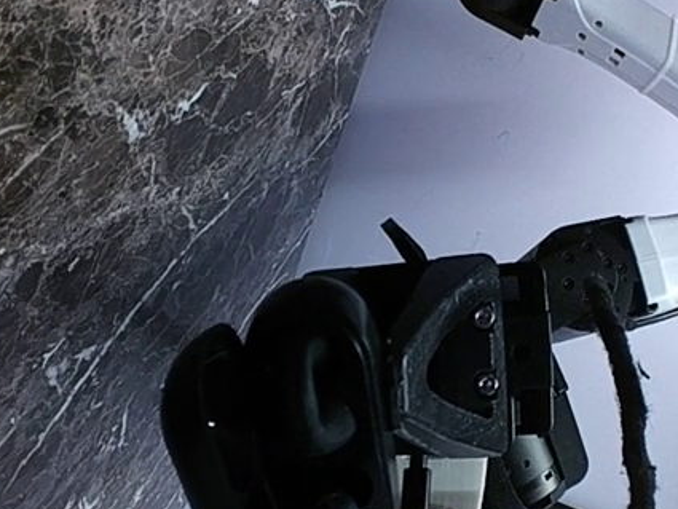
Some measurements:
Between pixel [10, 96] and pixel [602, 228], the one closer to the camera is pixel [10, 96].
In this image, the depth of pixel [240, 74] is roughly 30.5 cm.
The difference in camera distance, pixel [85, 417] minus pixel [10, 193], is 12.6 cm.
